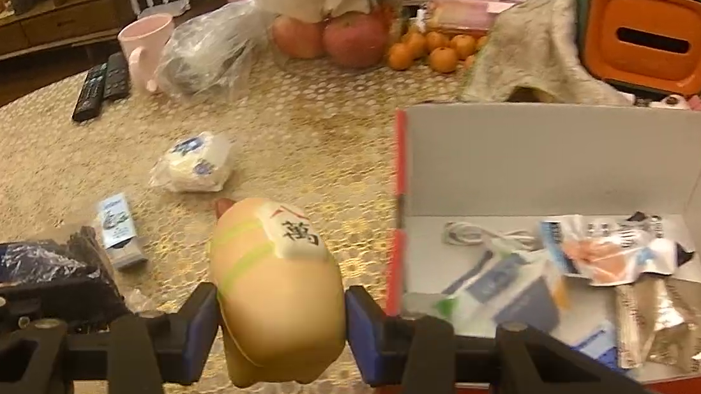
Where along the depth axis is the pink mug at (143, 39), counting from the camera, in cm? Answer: 60.0 cm
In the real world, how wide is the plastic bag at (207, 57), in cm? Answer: 11.2 cm
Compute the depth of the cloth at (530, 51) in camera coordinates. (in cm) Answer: 51.0 cm
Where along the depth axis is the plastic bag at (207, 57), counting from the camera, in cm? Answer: 57.7 cm
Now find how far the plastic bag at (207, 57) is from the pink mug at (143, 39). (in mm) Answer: 102 mm
